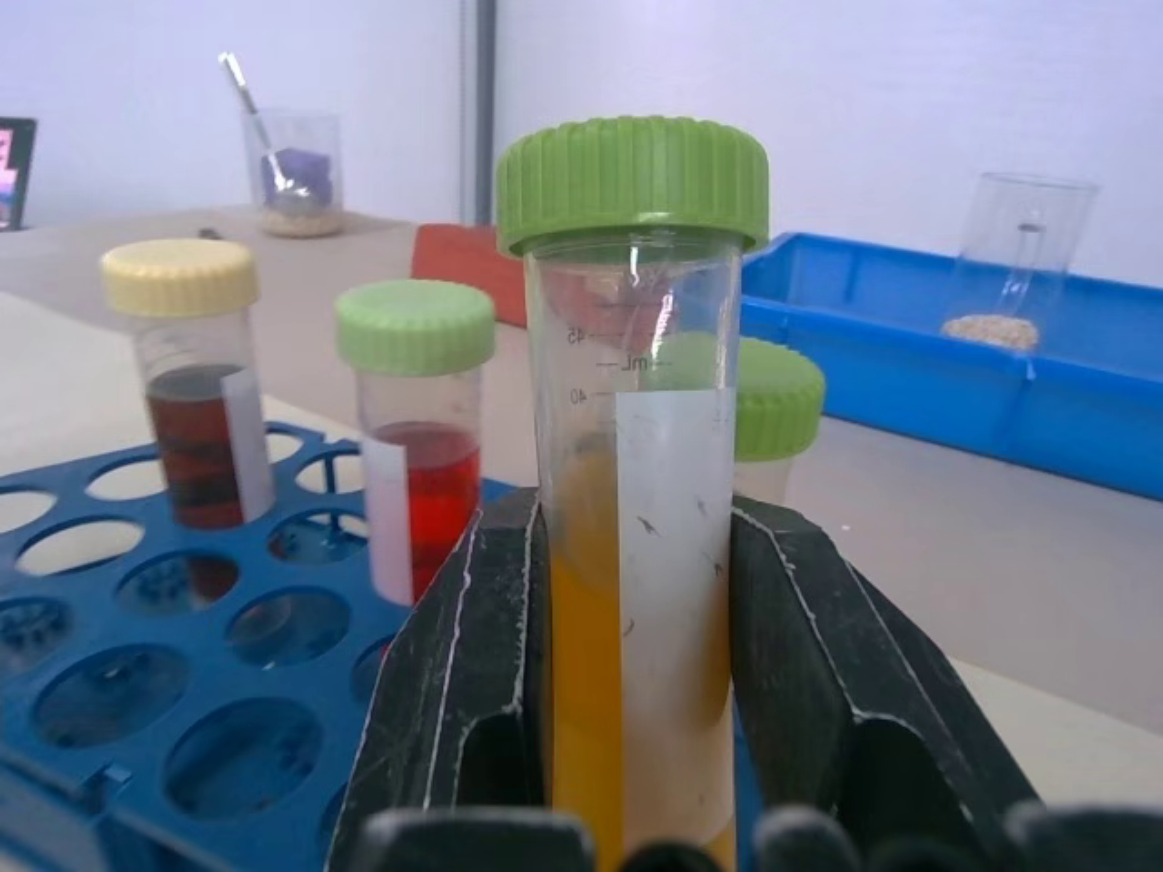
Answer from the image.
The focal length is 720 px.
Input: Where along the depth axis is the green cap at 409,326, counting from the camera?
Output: Around 149 mm.
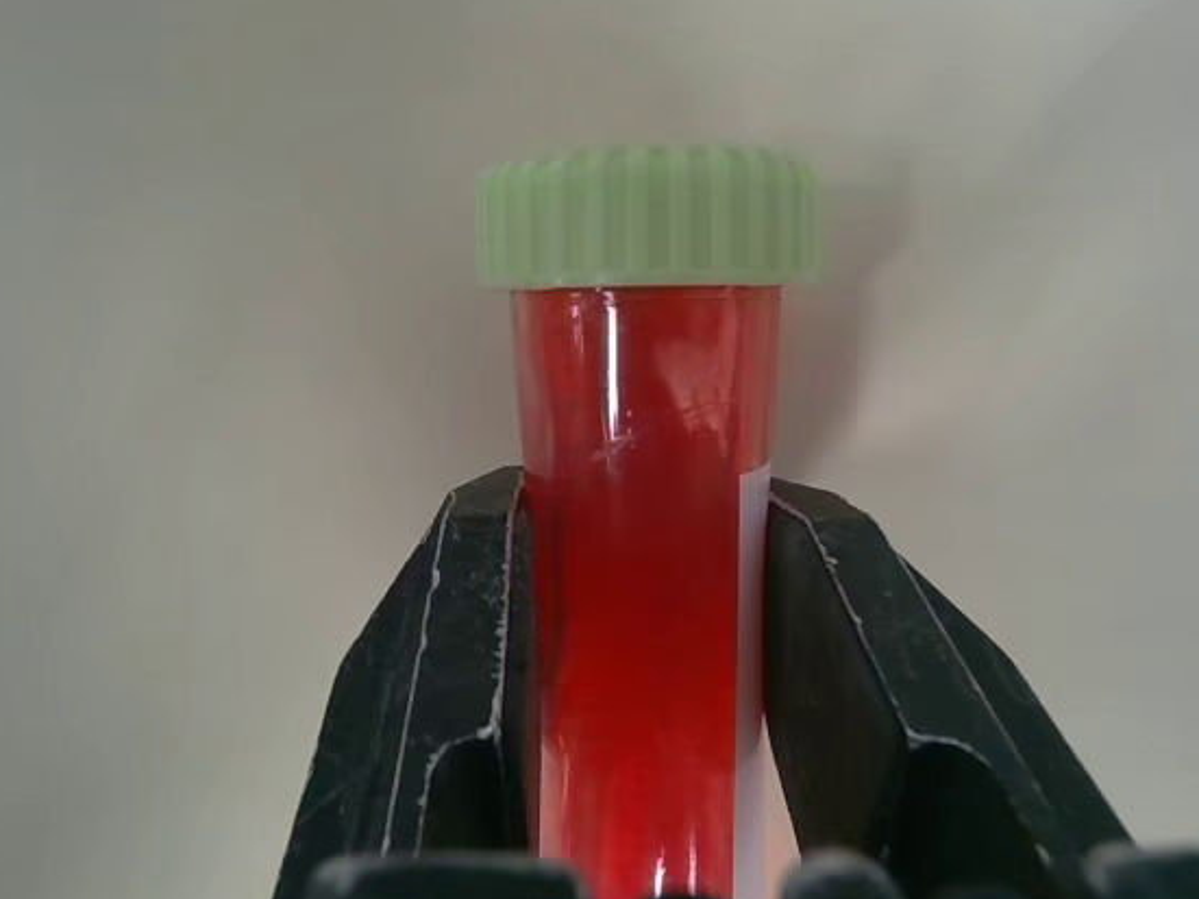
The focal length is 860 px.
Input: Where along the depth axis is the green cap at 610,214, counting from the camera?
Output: Around 74 mm.
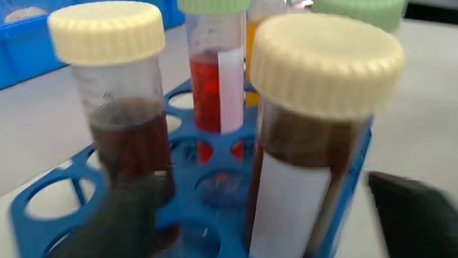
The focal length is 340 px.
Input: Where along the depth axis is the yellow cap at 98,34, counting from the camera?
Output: Around 97 mm.
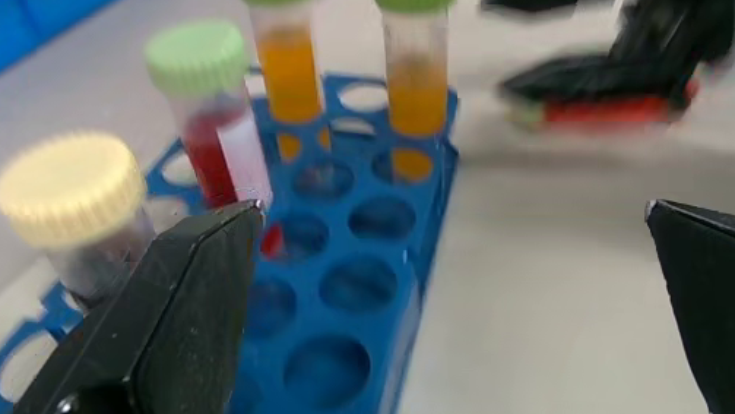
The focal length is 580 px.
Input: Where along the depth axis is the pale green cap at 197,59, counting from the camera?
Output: Around 191 mm.
